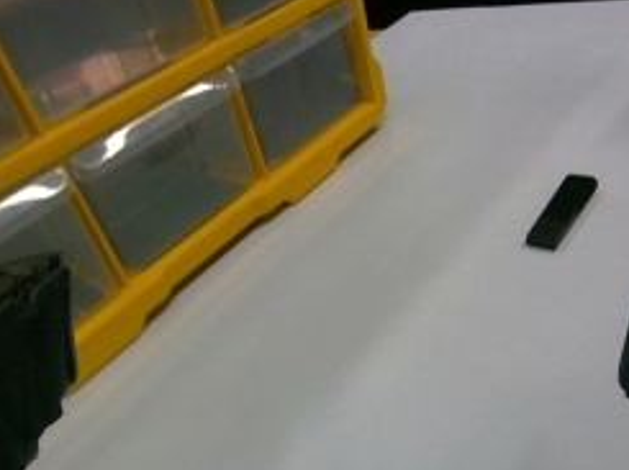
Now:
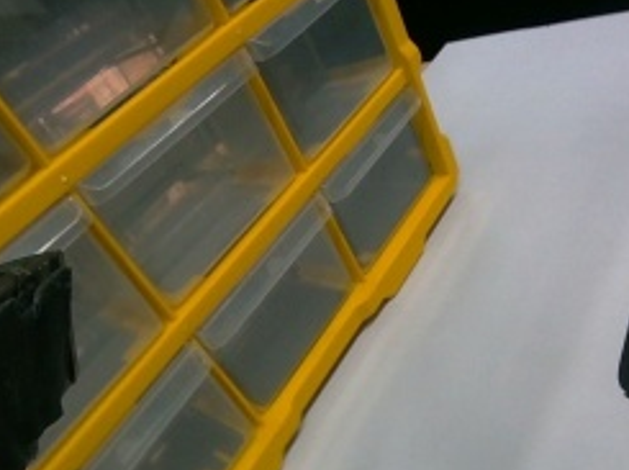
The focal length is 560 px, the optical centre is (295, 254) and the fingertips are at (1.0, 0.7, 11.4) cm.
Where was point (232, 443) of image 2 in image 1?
[90, 297]
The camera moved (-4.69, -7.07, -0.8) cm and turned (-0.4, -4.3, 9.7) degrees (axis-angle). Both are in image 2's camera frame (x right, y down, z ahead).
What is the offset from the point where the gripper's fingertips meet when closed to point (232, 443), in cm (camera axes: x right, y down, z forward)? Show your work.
Match in image 1: (90, 297)
Lens distortion: small
With the camera's turn undone = (90, 297) rotated by (0.4, 4.3, -9.7) degrees = (146, 322)
Shift in y = 322 - 443 = -121 px
Pixels from centre = 322 - 254 = 68 px
Depth = (focal length · move down - pixels from centre · move ahead) / shift = (560 · (-7.07) - 68 · (-0.8)) / (-121) = (-3959.2 - (-54.4)) / (-121) = -3904.8 / (-121) = 32.3 cm
Right of the camera = (x - centre x) · depth / focal length = (232 - 295) · 32.3 / 560 = -3.6 cm
Down from the camera = (y - centre y) · depth / focal length = (443 - 254) · 32.3 / 560 = 10.9 cm
From the fingertips = (right, down, depth) - fingertips = (-3.6, 10.9, 32.3) - (1.0, 0.7, 11.4) = (-4.6, 10.2, 20.9) cm
Between the fingers? no
